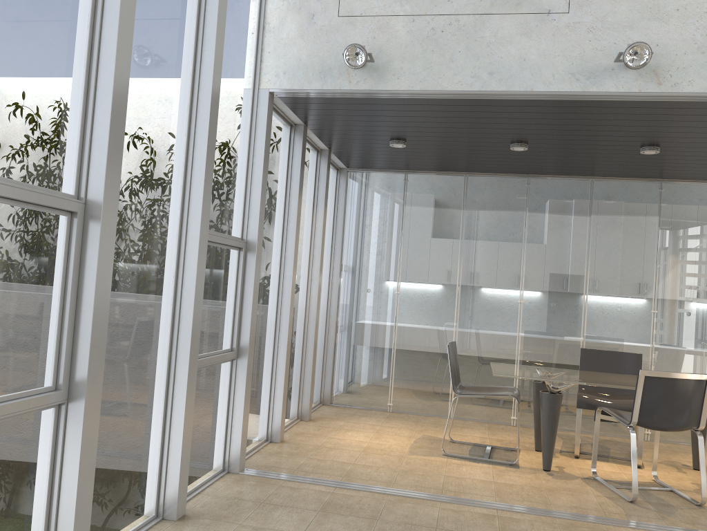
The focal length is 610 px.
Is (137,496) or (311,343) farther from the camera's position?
(311,343)

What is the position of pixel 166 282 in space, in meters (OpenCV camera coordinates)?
(-1.01, 0.09, 3.30)

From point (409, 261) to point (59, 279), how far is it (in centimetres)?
474

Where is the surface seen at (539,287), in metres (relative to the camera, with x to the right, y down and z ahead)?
(1.99, 0.23, 6.56)

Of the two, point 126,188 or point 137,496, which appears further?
point 137,496

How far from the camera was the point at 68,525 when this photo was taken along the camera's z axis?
2461mm

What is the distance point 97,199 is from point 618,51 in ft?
10.7

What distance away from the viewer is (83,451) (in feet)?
8.16

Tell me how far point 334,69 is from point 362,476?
2.88 metres

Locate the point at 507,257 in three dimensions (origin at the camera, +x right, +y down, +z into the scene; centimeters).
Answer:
(166, -9, 663)

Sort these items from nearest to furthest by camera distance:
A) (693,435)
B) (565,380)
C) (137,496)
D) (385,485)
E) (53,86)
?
(53,86) < (137,496) < (385,485) < (565,380) < (693,435)

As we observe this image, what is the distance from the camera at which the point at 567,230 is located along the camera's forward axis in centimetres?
655

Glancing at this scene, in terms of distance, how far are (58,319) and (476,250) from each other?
499 centimetres

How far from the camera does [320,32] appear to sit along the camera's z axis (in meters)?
4.29

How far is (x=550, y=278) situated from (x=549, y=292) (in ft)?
0.46

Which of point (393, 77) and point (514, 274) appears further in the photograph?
point (514, 274)

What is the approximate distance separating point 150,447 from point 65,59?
197 cm

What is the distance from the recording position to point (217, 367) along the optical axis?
404cm

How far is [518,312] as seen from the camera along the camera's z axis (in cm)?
657

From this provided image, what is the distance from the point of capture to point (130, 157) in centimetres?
288

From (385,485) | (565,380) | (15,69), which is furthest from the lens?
(565,380)

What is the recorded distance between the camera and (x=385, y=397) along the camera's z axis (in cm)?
680

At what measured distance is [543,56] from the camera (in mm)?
3987
